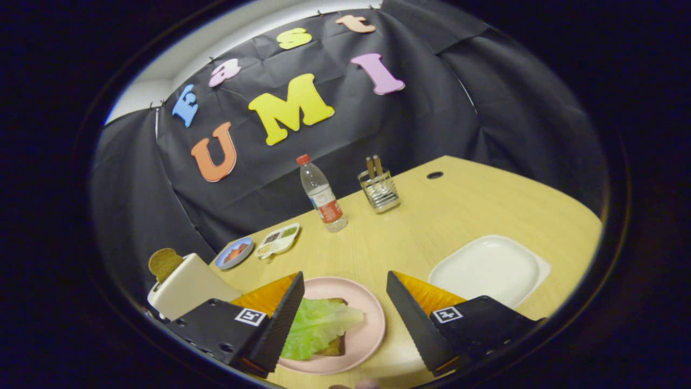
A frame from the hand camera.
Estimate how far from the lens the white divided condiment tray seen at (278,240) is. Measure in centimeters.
That's 50.7 centimetres.
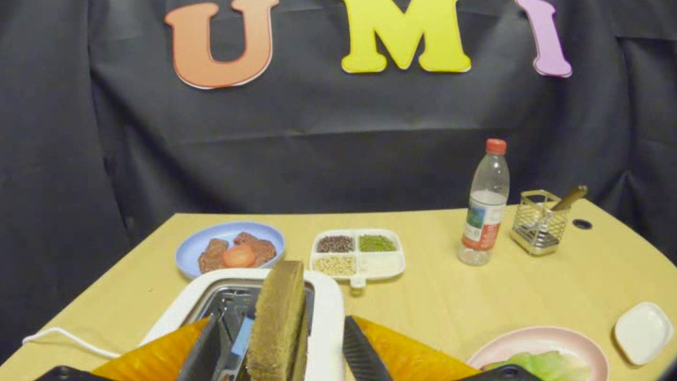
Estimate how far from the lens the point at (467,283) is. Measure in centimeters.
That's 43.1 centimetres.
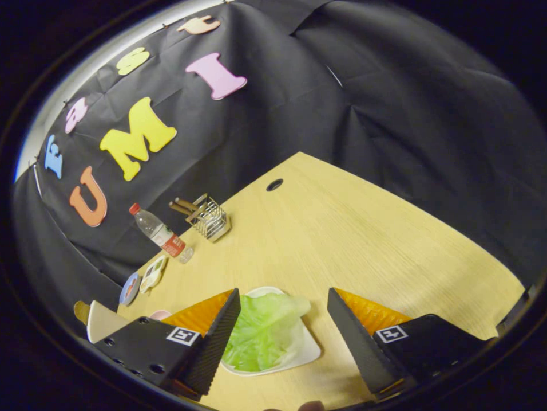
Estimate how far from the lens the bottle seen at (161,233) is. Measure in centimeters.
That's 42.5 centimetres.
